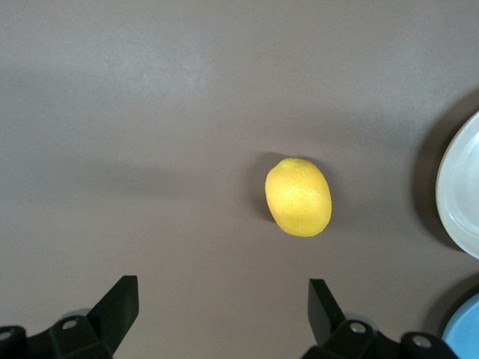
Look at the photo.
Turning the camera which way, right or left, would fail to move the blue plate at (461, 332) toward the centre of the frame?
Left
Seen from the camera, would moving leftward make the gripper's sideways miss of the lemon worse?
Yes
